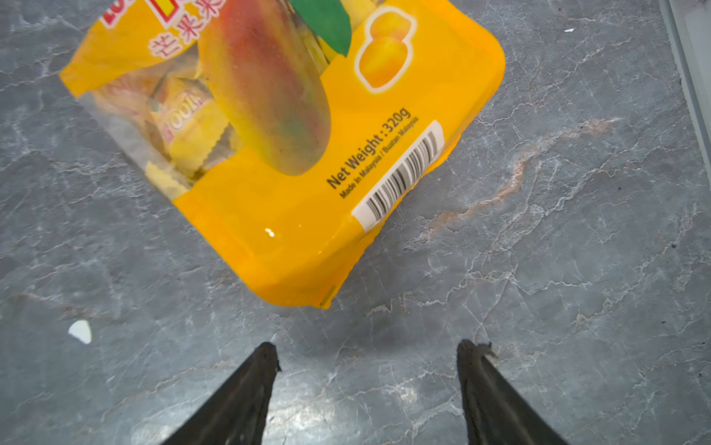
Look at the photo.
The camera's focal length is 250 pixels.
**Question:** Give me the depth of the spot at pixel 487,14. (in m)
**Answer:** Along the camera's viewing axis, the spot at pixel 487,14 is 0.189 m out.

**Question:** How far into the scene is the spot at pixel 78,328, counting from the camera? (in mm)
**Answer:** In this image, the depth of the spot at pixel 78,328 is roughly 130 mm.

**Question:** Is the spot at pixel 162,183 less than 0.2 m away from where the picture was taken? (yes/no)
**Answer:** Yes.

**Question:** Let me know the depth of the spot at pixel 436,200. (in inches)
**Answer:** In this image, the depth of the spot at pixel 436,200 is roughly 6.4 in.

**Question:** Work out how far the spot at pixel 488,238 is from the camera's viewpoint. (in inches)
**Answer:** The spot at pixel 488,238 sits 6.4 in from the camera.

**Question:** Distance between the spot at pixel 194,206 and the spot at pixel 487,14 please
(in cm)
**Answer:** Between the spot at pixel 194,206 and the spot at pixel 487,14, the distance is 22.8 cm.

